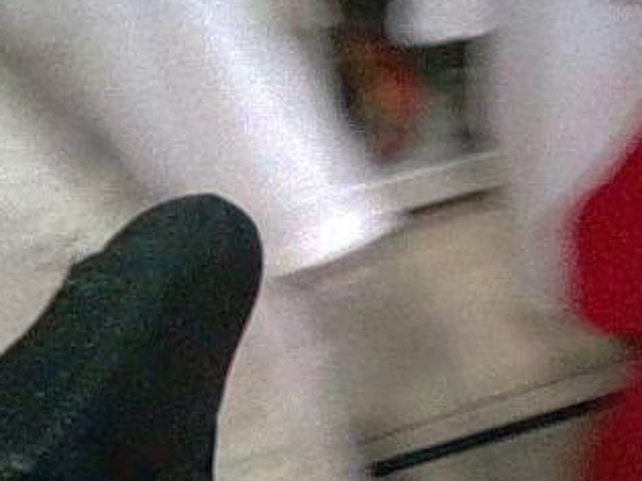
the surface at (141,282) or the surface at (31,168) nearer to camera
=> the surface at (141,282)
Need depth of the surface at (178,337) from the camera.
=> ~0.082 metres
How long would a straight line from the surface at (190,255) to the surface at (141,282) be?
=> ~0.008 metres
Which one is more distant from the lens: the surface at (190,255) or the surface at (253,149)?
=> the surface at (253,149)
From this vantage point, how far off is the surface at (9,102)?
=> ~0.302 metres
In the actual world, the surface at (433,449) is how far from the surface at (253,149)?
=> ~0.658 metres
